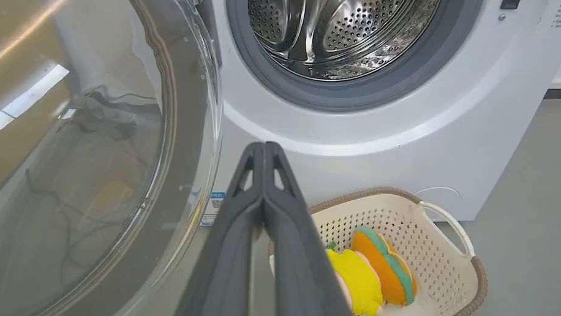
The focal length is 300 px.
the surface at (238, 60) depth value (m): 0.436
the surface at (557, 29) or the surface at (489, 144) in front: surface at (557, 29)
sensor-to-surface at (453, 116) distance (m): 0.482
